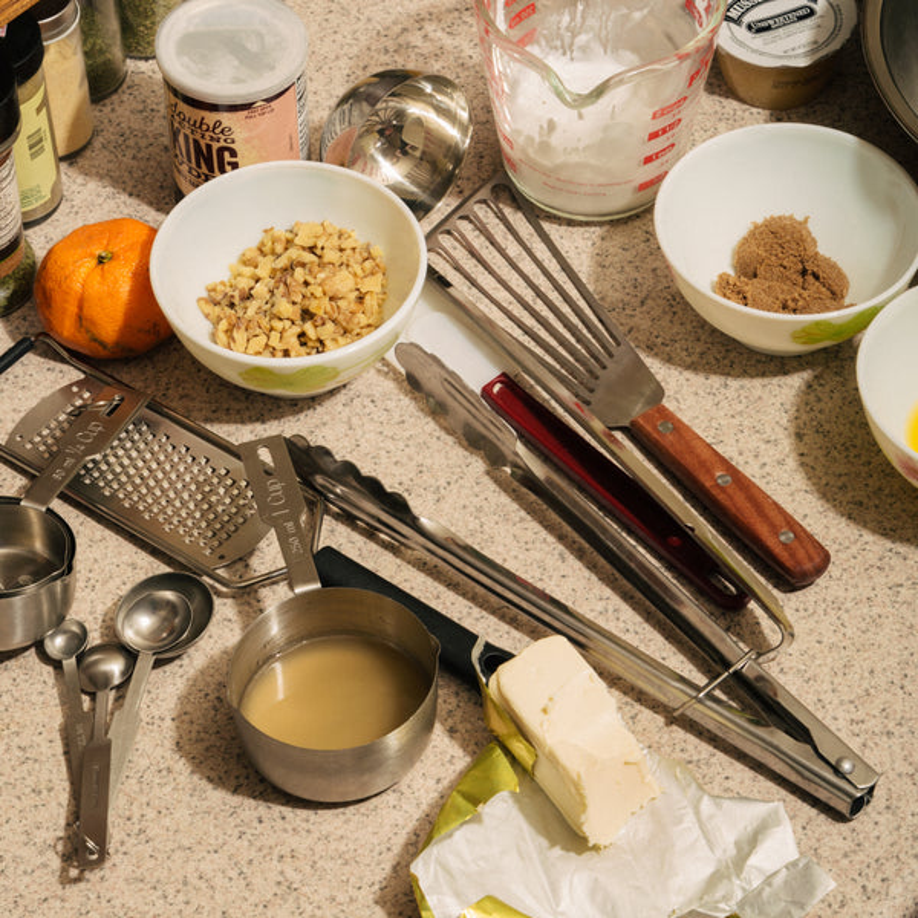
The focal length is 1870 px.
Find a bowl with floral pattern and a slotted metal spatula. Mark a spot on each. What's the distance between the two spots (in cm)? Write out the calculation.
Bowl with floral pattern: at (242, 227), depth ≈ 88.6 cm
Slotted metal spatula: at (595, 364), depth ≈ 87.5 cm
Gap in the image plane ≈ 17.9 cm
Depth gap = 88.6 - 87.5 = 1.1 cm
Total distance = √(gap in the image plane² + depth gap²) = √(17.9² + 1.1²) = 17.9 cm
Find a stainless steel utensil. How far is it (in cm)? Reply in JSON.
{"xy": [701, 706], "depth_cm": 76.2}
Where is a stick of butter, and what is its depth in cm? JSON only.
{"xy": [574, 738], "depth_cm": 70.7}
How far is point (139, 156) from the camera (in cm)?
96.8
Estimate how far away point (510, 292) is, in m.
0.90
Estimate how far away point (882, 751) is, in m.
0.78
